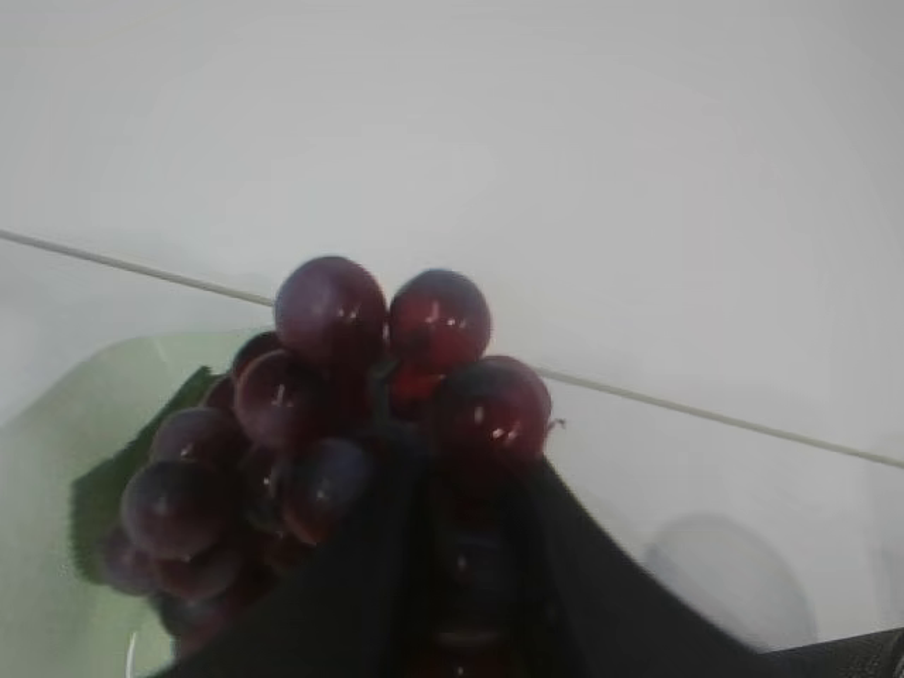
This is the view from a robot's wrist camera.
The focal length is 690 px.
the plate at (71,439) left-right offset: left 12.7cm
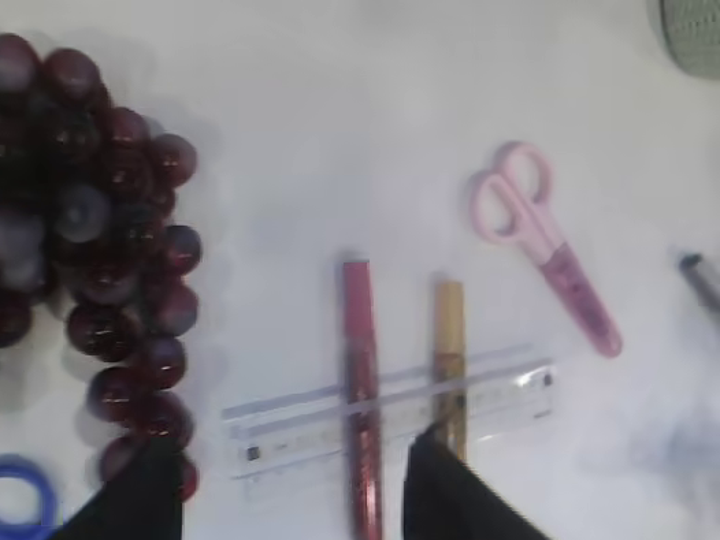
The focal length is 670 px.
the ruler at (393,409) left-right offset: right 4.6cm
